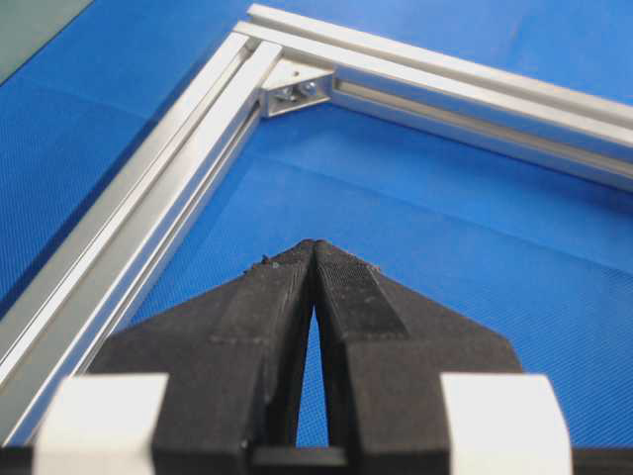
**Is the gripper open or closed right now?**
Closed, or very nearly so.

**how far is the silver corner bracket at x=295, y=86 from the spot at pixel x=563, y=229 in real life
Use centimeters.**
About 14.3cm.

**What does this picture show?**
A dark gripper with white patches is held over a blue surface bordered by silver metal rails that meet at a corner.

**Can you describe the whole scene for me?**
A flat blue surface fills most of the view, with silver grooved metal rails running along the left and across the top. The rails meet at a corner joined by a small silver bracket with screws. Two dark gripper fingers reach in from the bottom, with a white patch on each side, and nothing is lying on the blue area inside the rails.

